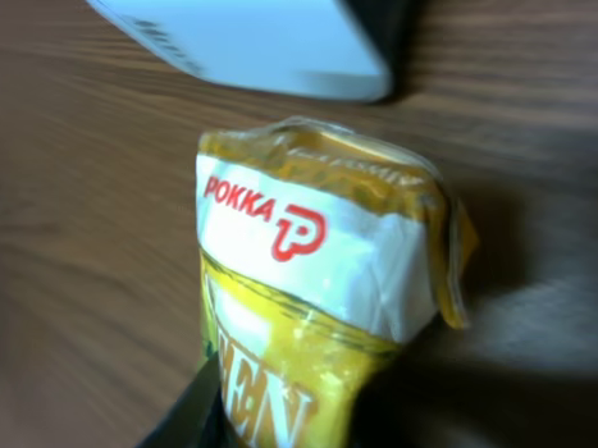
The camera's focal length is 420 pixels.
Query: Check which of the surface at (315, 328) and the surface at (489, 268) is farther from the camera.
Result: surface at (489, 268)
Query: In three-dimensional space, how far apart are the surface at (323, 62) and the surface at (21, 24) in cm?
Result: 28.7
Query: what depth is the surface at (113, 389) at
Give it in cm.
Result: 17.9
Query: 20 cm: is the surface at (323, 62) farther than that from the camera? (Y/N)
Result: N.
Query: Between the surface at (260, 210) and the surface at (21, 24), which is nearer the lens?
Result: surface at (260, 210)
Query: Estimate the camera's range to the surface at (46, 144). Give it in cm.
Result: 24.0
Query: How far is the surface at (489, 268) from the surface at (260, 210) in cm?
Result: 6.0
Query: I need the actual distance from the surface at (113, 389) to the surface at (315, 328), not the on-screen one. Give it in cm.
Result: 15.7
